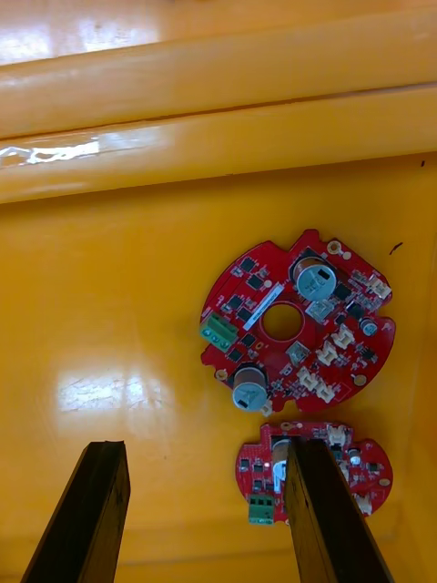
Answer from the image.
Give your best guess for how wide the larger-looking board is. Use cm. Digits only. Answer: 9.2
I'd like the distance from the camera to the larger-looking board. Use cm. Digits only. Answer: 17.5
